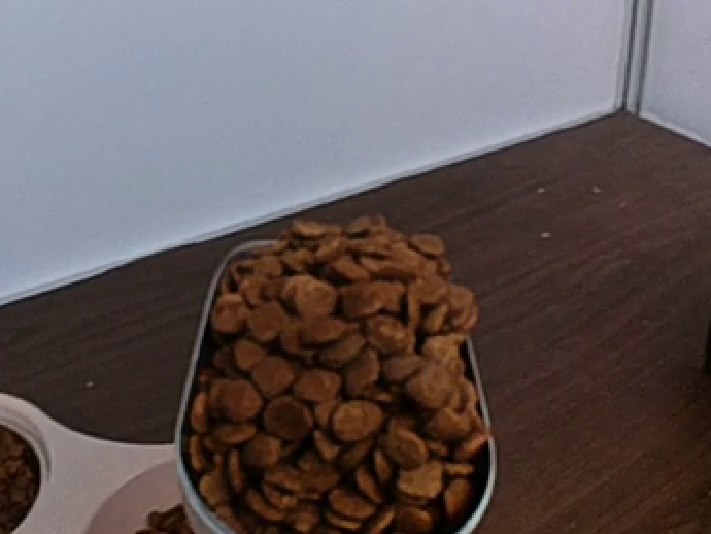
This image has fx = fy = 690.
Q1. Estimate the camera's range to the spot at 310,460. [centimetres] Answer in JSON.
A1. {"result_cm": 11.2}

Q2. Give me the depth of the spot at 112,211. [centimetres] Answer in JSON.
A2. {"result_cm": 56.8}

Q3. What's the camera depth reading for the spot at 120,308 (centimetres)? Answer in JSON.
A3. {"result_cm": 51.5}

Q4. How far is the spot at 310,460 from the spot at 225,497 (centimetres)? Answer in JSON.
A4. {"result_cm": 1.5}

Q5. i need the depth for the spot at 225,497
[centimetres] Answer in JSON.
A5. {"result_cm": 10.9}

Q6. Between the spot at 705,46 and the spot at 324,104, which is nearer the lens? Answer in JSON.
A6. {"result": "spot at 324,104"}

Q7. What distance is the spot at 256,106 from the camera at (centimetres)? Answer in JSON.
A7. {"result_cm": 60.1}

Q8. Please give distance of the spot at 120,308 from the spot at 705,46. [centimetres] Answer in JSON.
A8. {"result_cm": 74.6}

